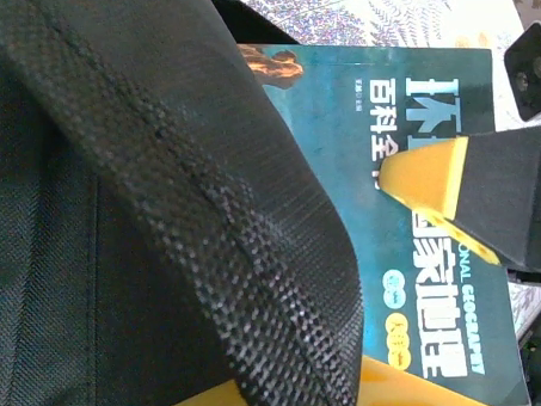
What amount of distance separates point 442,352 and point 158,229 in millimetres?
185

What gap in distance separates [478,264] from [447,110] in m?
0.074

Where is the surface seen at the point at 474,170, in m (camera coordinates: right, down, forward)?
(0.082, -0.013, 0.179)

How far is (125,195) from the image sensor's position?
0.169 feet

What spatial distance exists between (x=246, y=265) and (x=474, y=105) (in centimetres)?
19.4

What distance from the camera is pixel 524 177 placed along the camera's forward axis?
176mm

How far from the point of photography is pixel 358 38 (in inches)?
17.33

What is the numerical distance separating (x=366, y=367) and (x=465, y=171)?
12.3cm

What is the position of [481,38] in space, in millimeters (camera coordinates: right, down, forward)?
(251, -195, 528)

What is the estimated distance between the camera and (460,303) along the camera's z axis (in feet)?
0.669

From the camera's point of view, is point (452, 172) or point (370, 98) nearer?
point (452, 172)

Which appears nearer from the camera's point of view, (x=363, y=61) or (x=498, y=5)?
(x=363, y=61)

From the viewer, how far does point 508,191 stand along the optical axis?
17.6 cm

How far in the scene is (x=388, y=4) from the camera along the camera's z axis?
0.463 metres

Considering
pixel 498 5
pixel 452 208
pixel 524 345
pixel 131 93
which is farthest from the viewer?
pixel 498 5

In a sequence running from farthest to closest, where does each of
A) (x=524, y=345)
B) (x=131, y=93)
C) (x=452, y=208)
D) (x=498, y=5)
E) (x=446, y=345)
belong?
(x=498, y=5) → (x=524, y=345) → (x=446, y=345) → (x=452, y=208) → (x=131, y=93)

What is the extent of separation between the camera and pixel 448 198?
0.584ft

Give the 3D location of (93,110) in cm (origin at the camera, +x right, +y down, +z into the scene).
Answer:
(-1.9, -1.0, 5.4)

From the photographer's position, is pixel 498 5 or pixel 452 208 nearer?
pixel 452 208

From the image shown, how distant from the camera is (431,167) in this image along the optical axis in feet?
0.609

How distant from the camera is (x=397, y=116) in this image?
21.3cm

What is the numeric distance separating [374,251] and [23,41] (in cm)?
17.5
